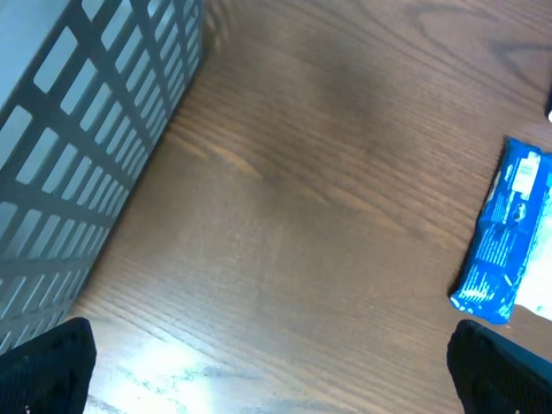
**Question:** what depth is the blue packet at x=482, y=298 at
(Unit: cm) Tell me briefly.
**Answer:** Relative to the camera, the blue packet at x=482, y=298 sits at a depth of 36.3 cm.

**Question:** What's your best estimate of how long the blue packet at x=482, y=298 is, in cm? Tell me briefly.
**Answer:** The estimated length of the blue packet at x=482, y=298 is 18.5 cm.

